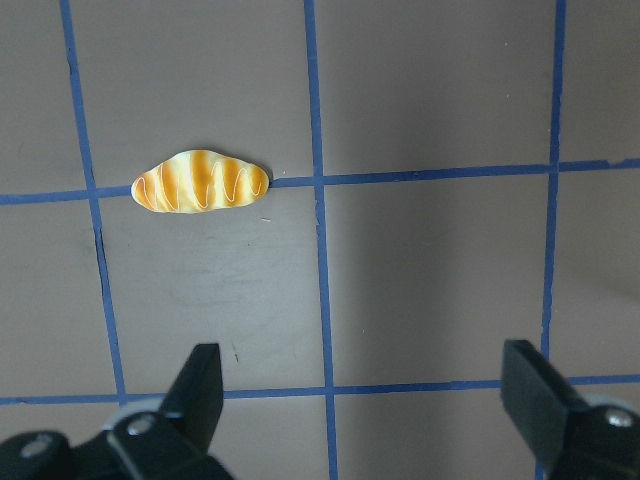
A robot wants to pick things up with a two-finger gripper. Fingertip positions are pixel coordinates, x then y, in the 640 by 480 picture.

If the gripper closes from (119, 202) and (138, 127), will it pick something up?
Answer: No

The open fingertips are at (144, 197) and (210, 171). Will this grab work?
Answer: No

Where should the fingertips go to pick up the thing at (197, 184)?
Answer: [[192, 139], [209, 219]]

